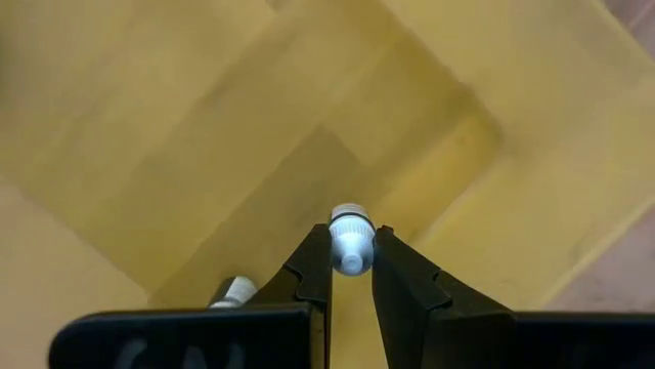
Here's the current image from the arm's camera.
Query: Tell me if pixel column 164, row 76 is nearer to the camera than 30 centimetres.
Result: Yes
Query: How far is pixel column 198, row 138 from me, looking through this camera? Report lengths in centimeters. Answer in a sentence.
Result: Pixel column 198, row 138 lies at roughly 15 centimetres from the camera.
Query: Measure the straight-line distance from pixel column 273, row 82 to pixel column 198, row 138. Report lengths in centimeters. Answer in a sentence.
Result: distance from pixel column 273, row 82 to pixel column 198, row 138 is roughly 4 centimetres
